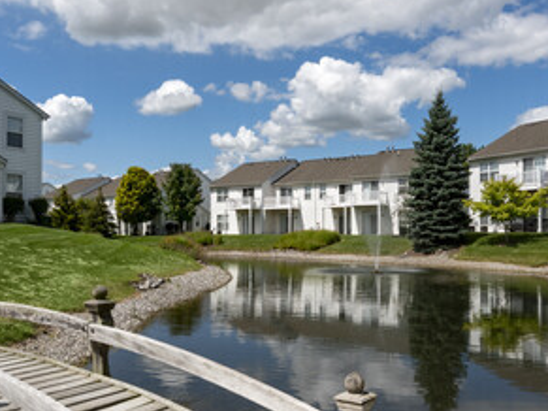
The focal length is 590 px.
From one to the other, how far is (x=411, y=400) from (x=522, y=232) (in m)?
34.3

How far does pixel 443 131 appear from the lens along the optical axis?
41951 mm

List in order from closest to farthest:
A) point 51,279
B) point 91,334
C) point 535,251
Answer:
point 91,334 < point 51,279 < point 535,251

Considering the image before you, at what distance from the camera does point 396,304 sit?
66.9 feet

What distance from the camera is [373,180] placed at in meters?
56.9

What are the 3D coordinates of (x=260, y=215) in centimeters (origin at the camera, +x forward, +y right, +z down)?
(6570, -142, 129)

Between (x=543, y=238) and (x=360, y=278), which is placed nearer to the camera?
(x=360, y=278)

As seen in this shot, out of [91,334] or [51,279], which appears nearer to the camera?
[91,334]

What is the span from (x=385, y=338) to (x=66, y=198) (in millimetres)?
32868

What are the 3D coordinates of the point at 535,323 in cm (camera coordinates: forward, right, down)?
(1627, 742, 336)

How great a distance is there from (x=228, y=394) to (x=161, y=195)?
168ft

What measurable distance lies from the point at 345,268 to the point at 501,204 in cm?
1194

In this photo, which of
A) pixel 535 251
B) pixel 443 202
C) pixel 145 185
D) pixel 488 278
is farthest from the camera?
pixel 145 185

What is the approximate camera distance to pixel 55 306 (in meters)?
15.3

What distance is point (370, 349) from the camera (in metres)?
13.4

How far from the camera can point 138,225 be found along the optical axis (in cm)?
6350

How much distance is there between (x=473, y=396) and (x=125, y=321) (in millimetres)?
9721

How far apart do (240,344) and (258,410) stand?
16.2ft

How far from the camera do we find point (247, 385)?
5.03 m

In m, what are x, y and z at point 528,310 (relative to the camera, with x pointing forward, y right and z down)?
(18.60, 8.22, 3.40)

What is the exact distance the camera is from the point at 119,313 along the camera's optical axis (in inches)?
658

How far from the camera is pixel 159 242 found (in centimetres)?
4185

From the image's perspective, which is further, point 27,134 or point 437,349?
point 27,134
